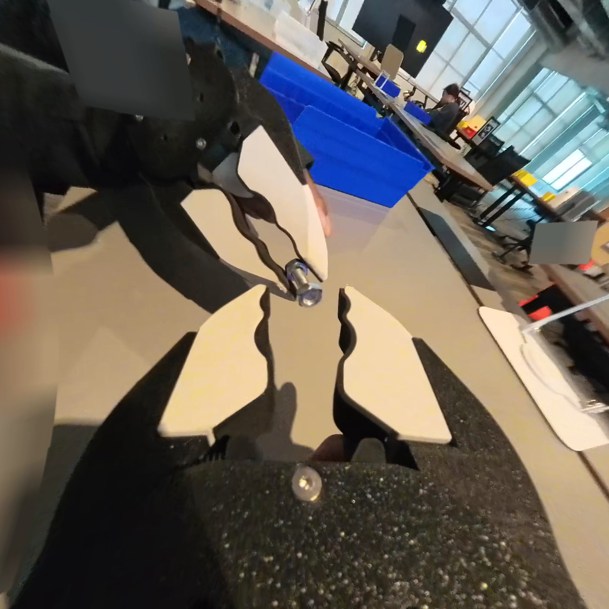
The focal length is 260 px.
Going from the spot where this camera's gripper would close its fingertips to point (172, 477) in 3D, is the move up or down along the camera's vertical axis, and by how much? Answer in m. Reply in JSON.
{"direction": "down", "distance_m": 0.046}

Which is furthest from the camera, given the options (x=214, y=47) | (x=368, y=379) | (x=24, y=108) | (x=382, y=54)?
(x=382, y=54)

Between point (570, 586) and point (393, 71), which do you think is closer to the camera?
point (570, 586)

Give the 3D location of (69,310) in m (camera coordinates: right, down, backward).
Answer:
(-0.154, 0.004, -0.168)

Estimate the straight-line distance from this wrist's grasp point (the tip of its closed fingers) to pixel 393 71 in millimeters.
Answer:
3991

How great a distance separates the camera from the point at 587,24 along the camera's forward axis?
426.0 cm

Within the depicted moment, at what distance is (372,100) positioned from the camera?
327.6 cm

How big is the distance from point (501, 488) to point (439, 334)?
33.0 cm

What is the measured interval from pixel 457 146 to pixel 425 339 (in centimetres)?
495.1

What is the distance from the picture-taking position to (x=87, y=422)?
140 millimetres

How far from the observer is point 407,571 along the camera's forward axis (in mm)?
39

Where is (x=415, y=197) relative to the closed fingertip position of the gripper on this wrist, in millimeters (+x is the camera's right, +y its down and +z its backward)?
(297, -273, -536)

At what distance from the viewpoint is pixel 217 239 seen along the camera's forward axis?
15.7 centimetres

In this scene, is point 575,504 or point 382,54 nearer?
point 575,504

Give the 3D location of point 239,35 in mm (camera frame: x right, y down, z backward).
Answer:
(-344, -1435, -1361)

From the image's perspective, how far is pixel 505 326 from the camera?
454 mm

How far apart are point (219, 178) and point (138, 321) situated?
4.53 inches

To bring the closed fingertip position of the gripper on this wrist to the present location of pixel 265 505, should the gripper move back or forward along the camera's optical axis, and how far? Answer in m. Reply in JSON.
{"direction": "back", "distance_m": 0.098}

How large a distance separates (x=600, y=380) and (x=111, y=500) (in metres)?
2.42

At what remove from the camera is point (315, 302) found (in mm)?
146

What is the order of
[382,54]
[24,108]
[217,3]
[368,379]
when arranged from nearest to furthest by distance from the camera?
[368,379]
[24,108]
[217,3]
[382,54]

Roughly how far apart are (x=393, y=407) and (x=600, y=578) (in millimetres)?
371

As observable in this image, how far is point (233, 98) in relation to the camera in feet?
0.45

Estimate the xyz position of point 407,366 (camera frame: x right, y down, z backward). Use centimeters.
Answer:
(3.2, 1.9, -7.8)

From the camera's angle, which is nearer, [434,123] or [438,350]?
[438,350]

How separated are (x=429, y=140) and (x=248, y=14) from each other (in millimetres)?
1656

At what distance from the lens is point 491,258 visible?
11.382 feet
